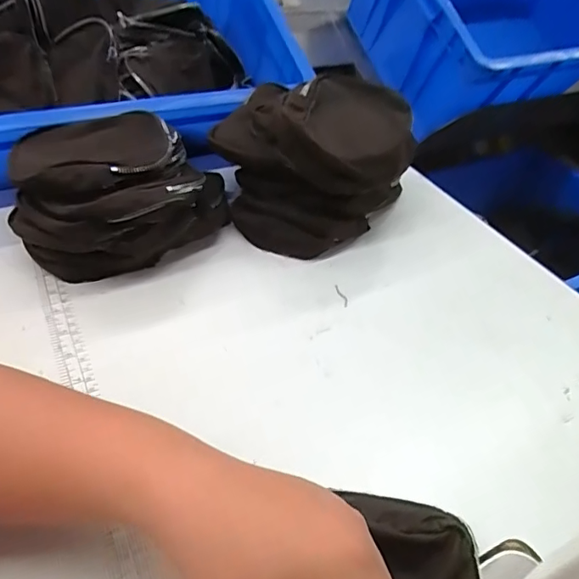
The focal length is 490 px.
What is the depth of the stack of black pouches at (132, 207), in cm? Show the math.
Opposite edges: (8, 216), (229, 216)
Real span ~ 20.9 cm
Span in the image = 229 - 8 = 221 px
Depth = focal length * real span / span in the image = 490 * 20.9 / 221 = 46.3 cm
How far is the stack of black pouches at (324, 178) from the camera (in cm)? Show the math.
Opposite edges: (210, 142), (415, 142)
Real span ~ 22.1 cm
Span in the image = 415 - 210 = 205 px
Depth = focal length * real span / span in the image = 490 * 22.1 / 205 = 52.8 cm
